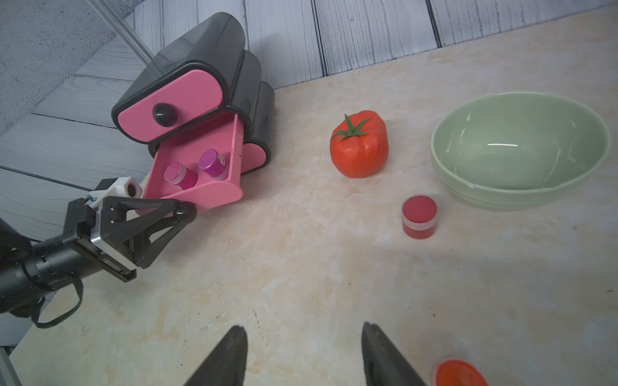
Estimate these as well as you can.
Suppose you drive the end effector forward by 0.35 in. Would you still come up short of the orange can?

yes

With respect to the gripper, is the orange can located on the left or on the right?

Hmm, right.

